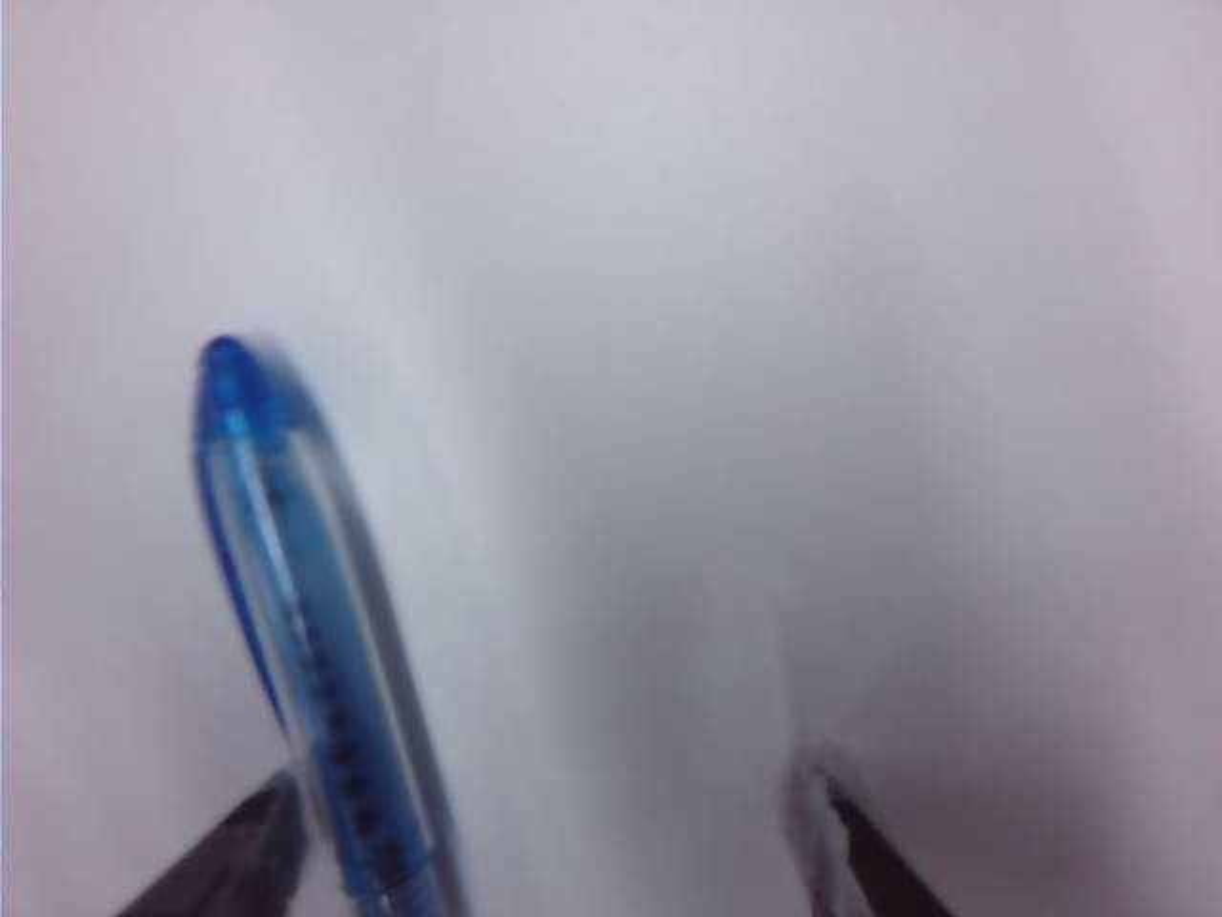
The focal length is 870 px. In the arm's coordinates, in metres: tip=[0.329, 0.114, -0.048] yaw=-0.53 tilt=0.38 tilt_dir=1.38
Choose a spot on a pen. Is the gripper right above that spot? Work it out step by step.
Pen: pixel (316, 629)
Spot straight below the gripper: (544, 785)
Error right in the image ≈ -0.024 m
Error up in the image ≈ 0.019 m
Image right, in the arm's axes = (cos(yaw), sin(yaw)) = (cos(-0.53), sin(-0.53)) = (0.863, -0.506)
Image up, in the arm's axes = (-sin(yaw), cos(yaw)) = (0.506, 0.863)
Move = error right × image right + error up × image up = -0.024 × (0.863, -0.506) + 0.019 × (0.506, 0.863) = (-0.011, 0.029) m
New position = tip + move = (0.329, 0.114) + (-0.011, 0.029) = (0.318, 0.143) m
Length of the move = √((-0.011)² + 0.029²) = 0.031 m
Lined up (within 0.02 m)? 0.031 ≥ 0.02, so no
